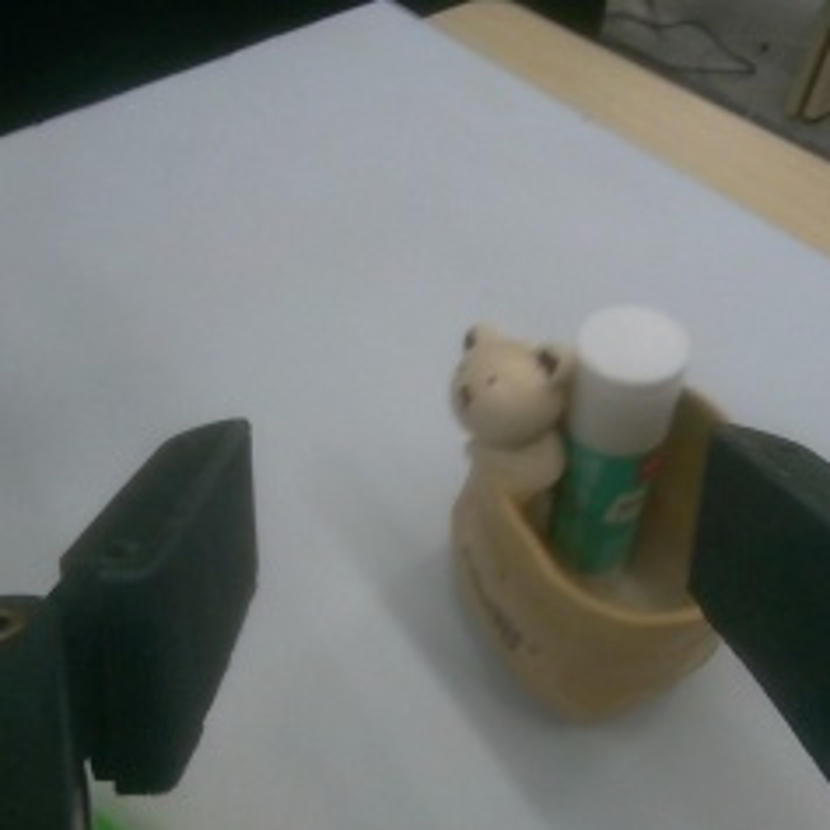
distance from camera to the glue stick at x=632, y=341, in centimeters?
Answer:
17.0 centimeters
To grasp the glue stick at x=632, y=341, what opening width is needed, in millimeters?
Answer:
22 millimeters
